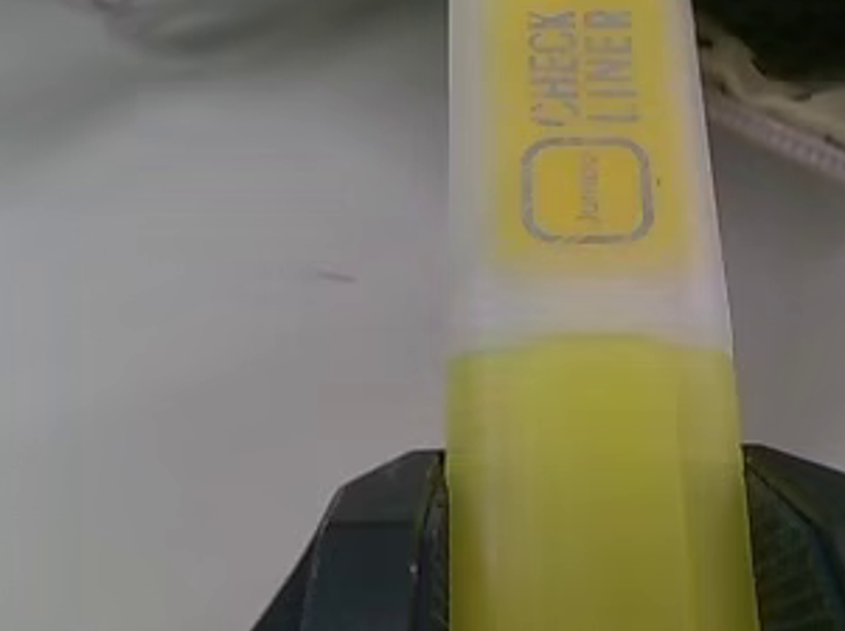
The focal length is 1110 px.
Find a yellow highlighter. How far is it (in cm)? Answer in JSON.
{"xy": [604, 626], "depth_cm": 8.4}
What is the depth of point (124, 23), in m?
0.195
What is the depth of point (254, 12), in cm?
20.1
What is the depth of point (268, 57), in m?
0.196
